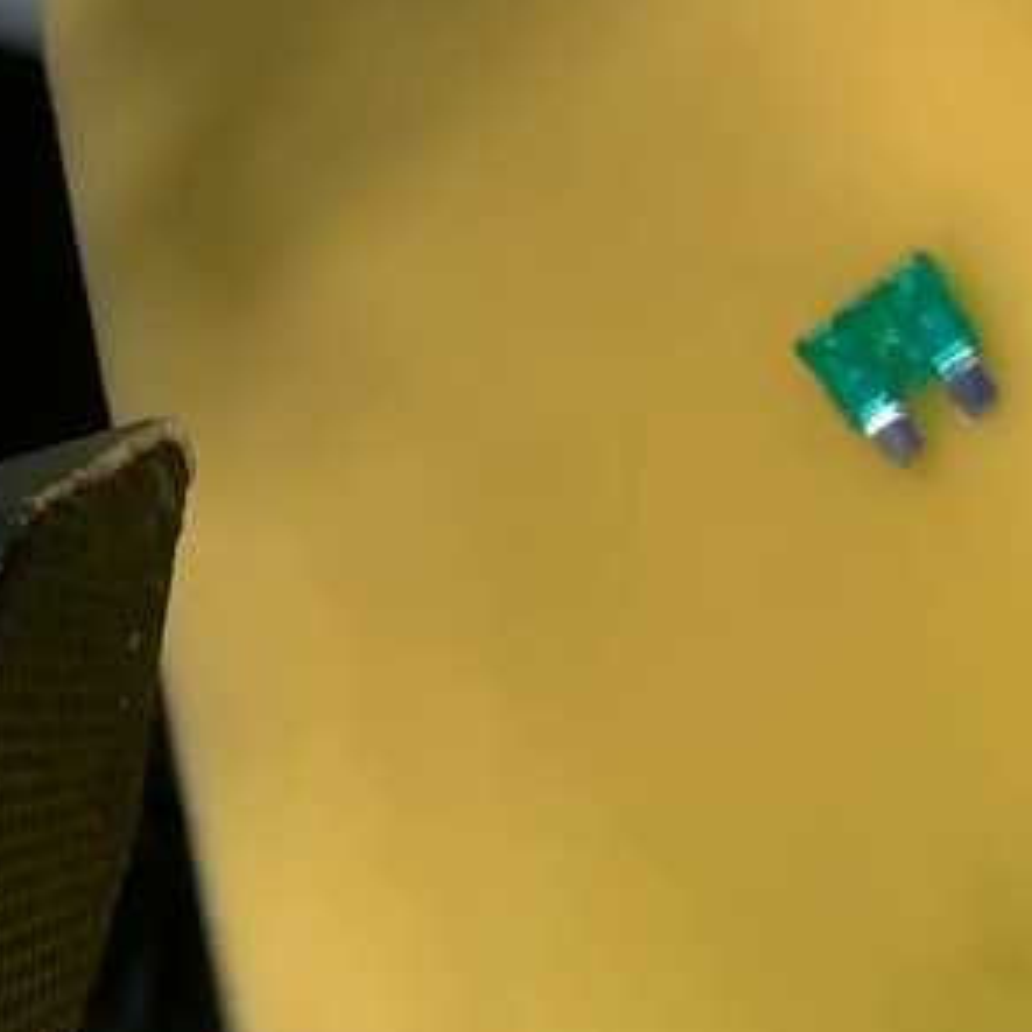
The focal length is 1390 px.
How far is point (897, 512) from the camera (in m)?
0.151
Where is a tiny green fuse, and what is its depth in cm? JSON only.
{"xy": [904, 337], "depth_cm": 15.3}
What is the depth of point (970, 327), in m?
0.149
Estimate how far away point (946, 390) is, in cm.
14.9
